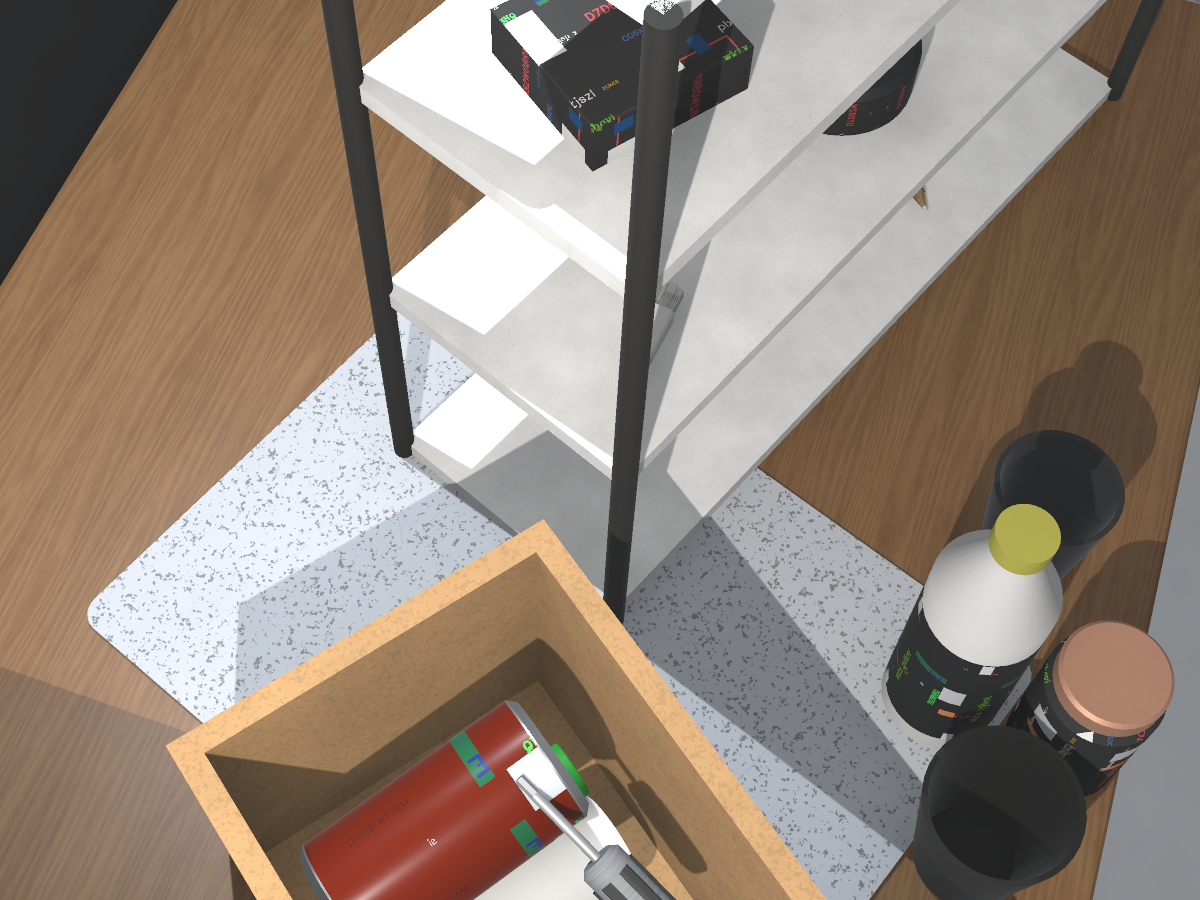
Input: How far off is the cup @ (996,815) from whoever took this picture (inches)?
Output: 36.5
Input: what is distance of the can @ (449,818) to the camera
Answer in inches.
Output: 30.5
Input: Check if the box @ (602,67) is closer to camera than the spot at pixel (601,558). Write 1 for yes and 0 for no.
Output: 1
